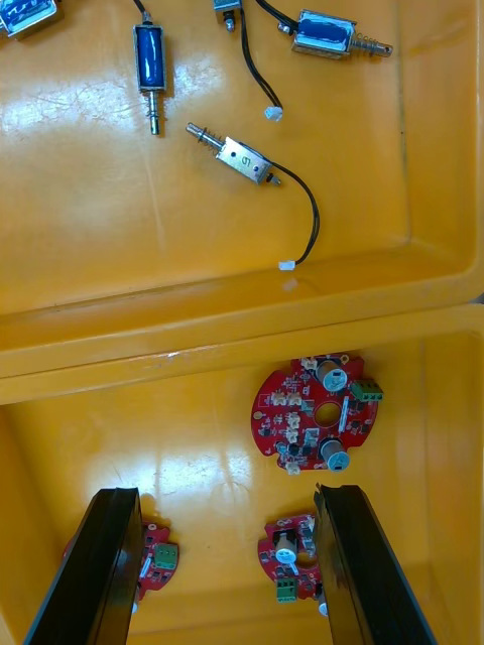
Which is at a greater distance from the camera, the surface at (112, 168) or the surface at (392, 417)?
surface at (392, 417)
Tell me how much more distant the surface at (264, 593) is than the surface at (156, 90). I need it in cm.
12.2
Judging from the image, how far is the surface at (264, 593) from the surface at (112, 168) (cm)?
35.7
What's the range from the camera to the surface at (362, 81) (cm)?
22.1
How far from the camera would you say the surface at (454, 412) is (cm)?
24.1
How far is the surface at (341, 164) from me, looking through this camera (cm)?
23.6
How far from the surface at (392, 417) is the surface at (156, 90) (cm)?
26.3
